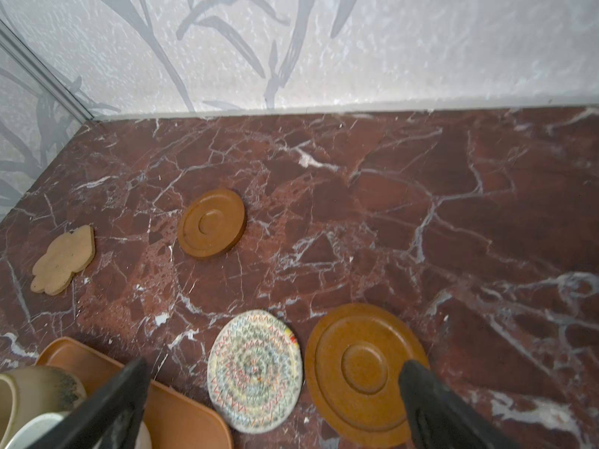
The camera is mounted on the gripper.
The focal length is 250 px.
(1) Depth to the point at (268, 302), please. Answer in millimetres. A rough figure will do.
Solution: around 298 mm
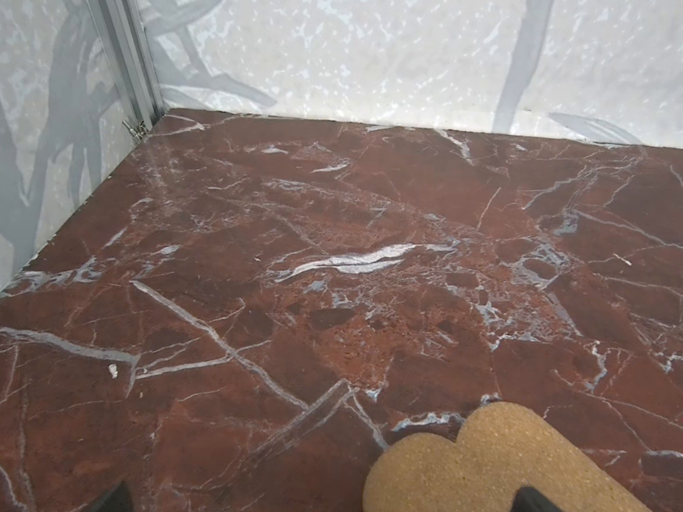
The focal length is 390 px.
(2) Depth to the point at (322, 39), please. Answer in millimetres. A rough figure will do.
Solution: around 403 mm
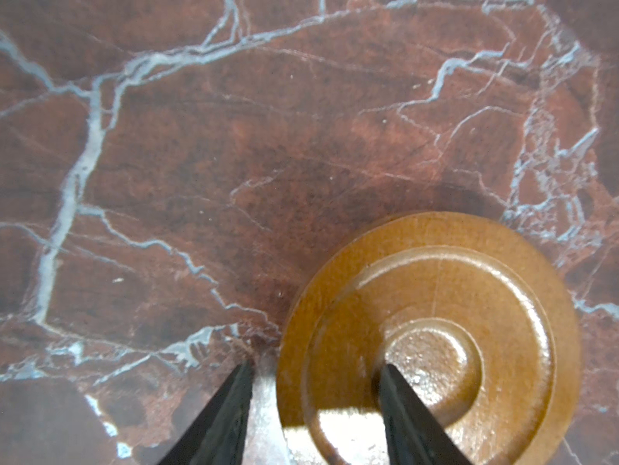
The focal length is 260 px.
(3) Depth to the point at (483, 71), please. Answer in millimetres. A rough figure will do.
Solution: around 90 mm
